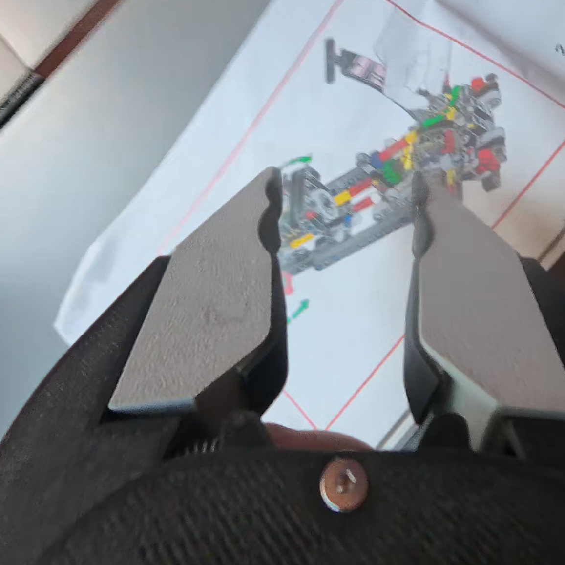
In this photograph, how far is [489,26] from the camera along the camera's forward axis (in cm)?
16.7

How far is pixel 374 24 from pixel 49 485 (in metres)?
0.21

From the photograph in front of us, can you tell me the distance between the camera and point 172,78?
24.5cm

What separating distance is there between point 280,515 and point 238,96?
0.683 feet

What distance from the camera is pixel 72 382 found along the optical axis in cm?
7.7

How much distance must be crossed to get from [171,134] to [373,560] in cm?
24.4

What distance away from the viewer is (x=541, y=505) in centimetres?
4.9

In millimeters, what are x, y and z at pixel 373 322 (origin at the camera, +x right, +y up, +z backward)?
(44, -16, -186)

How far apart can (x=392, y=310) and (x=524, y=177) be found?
8.3cm

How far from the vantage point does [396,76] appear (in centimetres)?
17.3

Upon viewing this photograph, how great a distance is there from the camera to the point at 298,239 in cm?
20.2

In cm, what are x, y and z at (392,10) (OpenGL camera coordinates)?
(5.6, 13.8, -17.1)

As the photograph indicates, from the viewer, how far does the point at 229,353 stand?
0.08 m

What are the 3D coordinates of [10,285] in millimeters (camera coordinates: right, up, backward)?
(-166, 4, -286)

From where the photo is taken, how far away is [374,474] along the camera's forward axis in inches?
2.17

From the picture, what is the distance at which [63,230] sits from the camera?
10.74 inches
